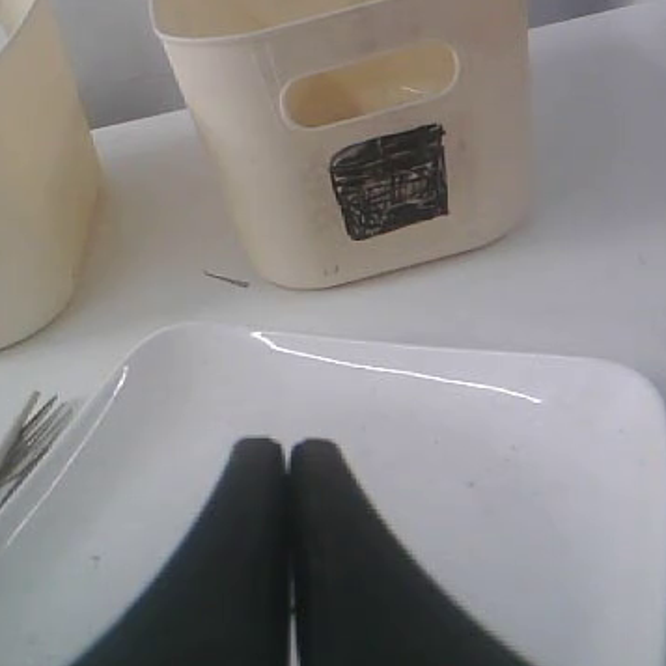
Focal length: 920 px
Would moving the gripper 3 inches in its pointing direction leave it still before the white plate located at column 519, row 480?
=> yes
In this picture, the white plate located at column 519, row 480 is left of the gripper or right?
=> right
